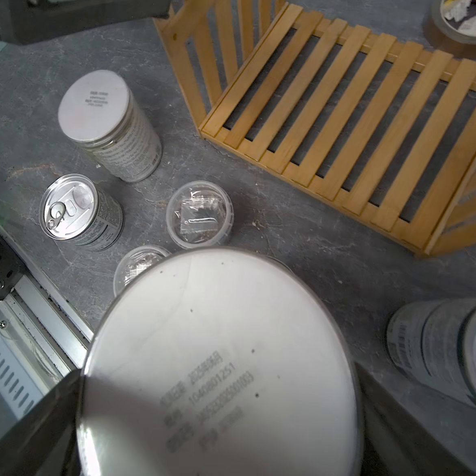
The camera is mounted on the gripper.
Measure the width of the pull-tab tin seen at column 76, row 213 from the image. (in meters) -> Close to 0.067 meters.
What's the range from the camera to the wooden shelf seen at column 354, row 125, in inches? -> It's about 12.9 inches away.
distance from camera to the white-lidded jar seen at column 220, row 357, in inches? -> Roughly 3.4 inches.
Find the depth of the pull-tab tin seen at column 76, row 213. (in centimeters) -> Roughly 31.0 centimeters.
